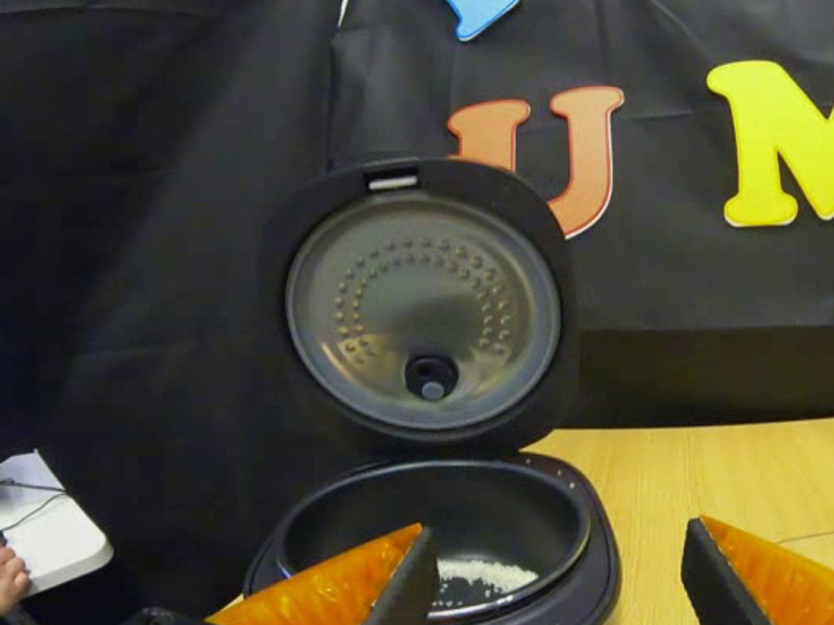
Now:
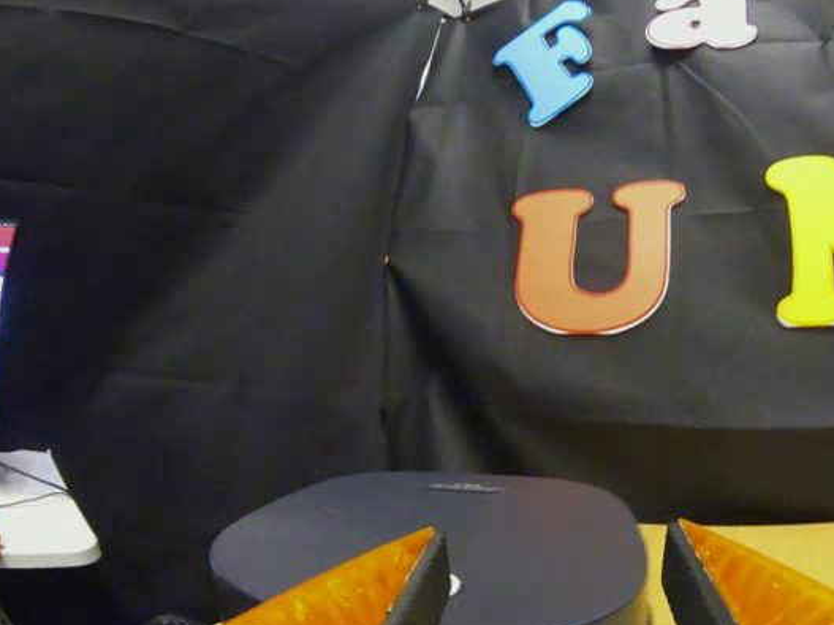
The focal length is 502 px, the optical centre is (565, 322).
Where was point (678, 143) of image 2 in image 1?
[614, 49]
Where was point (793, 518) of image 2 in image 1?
[751, 416]
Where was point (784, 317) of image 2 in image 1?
[731, 217]
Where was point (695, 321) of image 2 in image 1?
[642, 223]
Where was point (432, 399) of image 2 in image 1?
hidden
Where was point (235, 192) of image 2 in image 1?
[165, 149]
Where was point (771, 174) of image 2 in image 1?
[712, 78]
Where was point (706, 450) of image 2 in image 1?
[662, 353]
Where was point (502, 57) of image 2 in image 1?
out of view
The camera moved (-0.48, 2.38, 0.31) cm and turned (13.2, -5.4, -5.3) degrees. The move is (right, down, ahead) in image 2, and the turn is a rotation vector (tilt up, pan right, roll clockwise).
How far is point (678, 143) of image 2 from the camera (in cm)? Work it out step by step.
Same point in image 1: (614, 49)
Lens distortion: too large to triangulate
Depth ≈ 77.1 cm
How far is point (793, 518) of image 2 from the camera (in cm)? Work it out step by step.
Same point in image 1: (751, 416)
Lens distortion: too large to triangulate
Depth ≈ 63.0 cm
